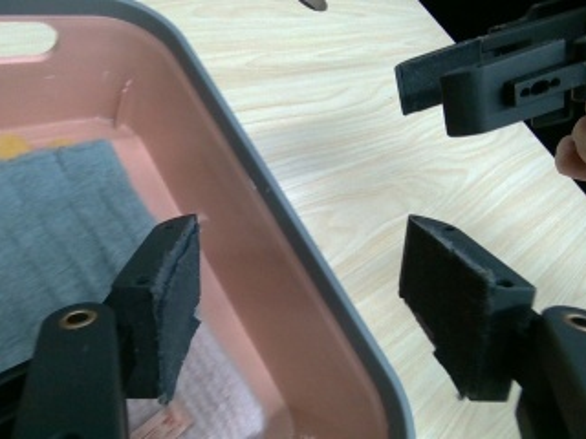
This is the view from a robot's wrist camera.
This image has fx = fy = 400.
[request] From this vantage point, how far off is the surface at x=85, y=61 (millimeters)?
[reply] About 221 mm from the camera.
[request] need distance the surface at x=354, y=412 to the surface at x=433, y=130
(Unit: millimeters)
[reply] About 361 mm.
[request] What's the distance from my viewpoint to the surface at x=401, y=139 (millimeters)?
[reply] Roughly 425 mm.
